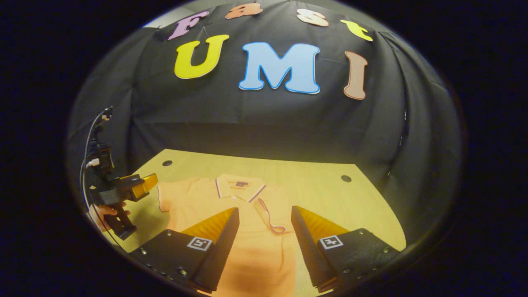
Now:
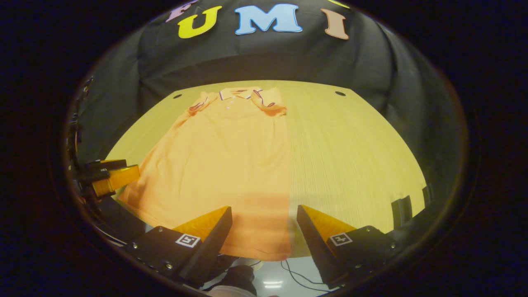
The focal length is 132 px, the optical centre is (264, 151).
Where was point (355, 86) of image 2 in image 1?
[359, 160]
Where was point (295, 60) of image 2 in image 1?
[303, 135]
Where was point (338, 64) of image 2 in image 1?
[348, 137]
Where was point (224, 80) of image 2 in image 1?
[220, 151]
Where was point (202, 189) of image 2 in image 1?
out of view
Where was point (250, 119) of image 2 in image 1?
[256, 243]
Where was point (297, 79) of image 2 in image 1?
[301, 158]
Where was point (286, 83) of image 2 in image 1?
[290, 167]
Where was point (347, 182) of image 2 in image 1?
hidden
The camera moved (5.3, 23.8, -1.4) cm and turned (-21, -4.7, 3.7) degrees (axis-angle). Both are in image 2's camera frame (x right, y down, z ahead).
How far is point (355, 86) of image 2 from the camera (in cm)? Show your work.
Match in image 1: (359, 160)
Lens distortion: too large to triangulate
Depth by eye ≈ 54.6 cm
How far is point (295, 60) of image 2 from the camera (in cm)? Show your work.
Match in image 1: (303, 135)
Lens distortion: too large to triangulate
Depth by eye ≈ 50.6 cm
